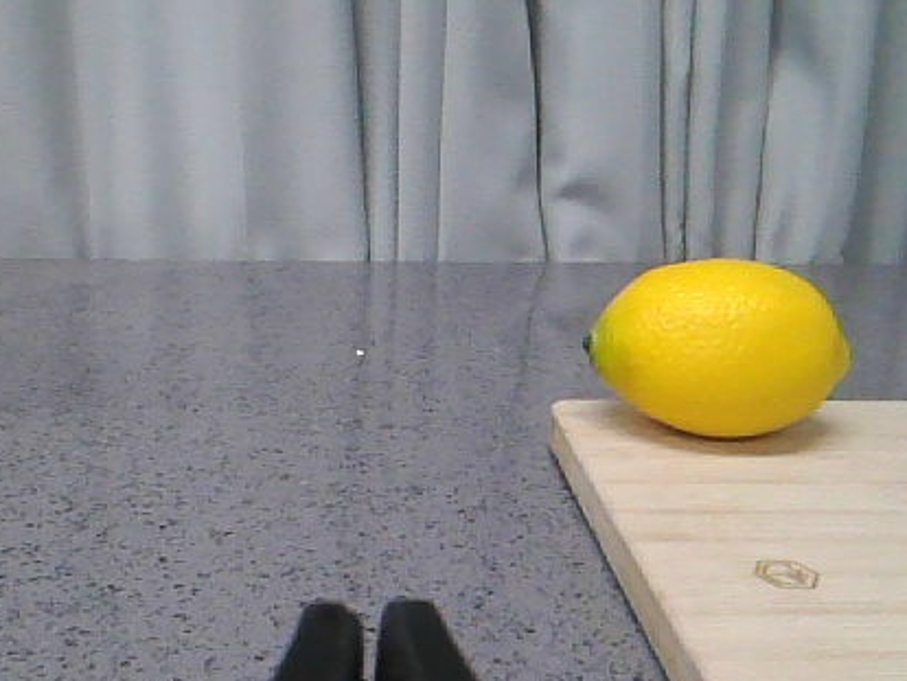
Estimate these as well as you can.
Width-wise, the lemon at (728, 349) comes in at 7 centimetres.
